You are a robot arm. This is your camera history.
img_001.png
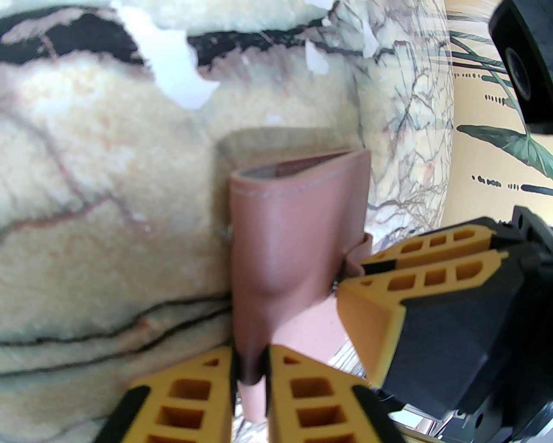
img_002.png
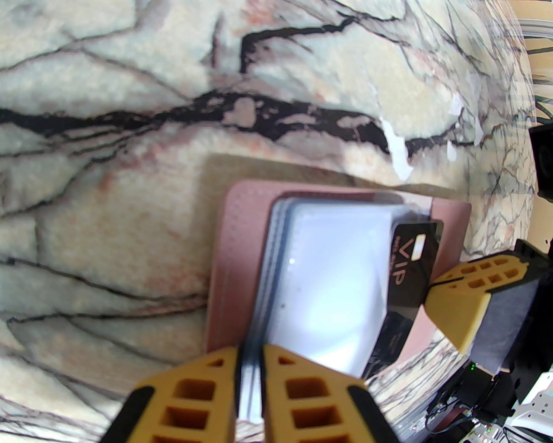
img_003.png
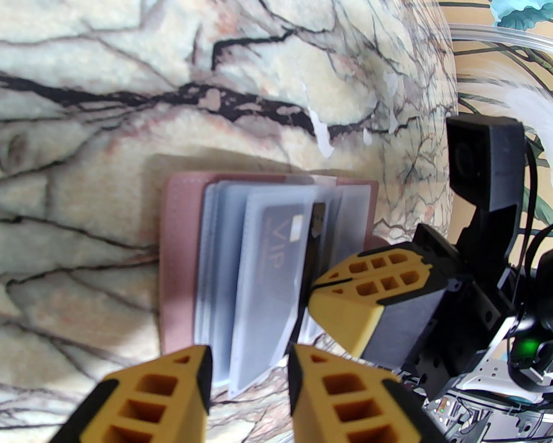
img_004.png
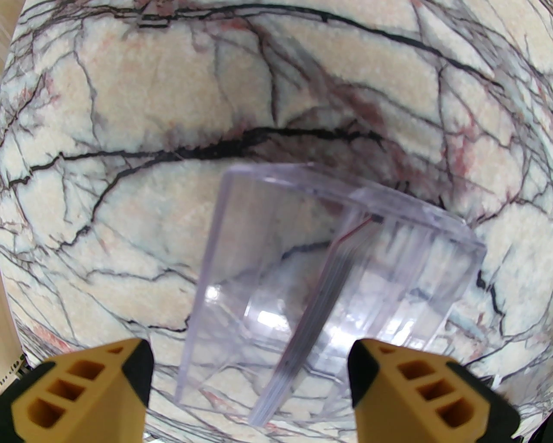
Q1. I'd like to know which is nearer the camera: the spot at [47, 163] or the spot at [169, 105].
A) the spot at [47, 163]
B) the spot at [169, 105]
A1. B

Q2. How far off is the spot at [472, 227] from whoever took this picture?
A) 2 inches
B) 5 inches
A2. B

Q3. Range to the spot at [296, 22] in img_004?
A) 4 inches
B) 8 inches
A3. A

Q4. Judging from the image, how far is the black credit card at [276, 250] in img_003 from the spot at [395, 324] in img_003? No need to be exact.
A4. 3 inches

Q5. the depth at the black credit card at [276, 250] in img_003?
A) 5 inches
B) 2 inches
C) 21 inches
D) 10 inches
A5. A

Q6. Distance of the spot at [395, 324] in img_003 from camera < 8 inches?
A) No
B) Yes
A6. B

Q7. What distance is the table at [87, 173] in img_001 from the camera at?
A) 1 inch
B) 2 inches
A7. B

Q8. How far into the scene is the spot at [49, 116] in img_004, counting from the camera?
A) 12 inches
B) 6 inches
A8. B

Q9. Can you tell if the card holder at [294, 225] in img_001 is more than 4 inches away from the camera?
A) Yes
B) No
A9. B

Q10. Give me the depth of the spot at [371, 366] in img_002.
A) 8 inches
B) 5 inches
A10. B

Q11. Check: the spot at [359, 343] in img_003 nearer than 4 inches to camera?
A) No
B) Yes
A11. A

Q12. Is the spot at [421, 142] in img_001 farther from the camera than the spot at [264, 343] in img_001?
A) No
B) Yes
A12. B

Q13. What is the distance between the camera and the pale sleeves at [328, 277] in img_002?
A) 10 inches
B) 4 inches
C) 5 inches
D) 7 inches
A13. B

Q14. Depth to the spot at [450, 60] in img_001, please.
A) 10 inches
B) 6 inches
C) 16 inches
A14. C

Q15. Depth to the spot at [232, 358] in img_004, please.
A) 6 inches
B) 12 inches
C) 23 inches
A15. A

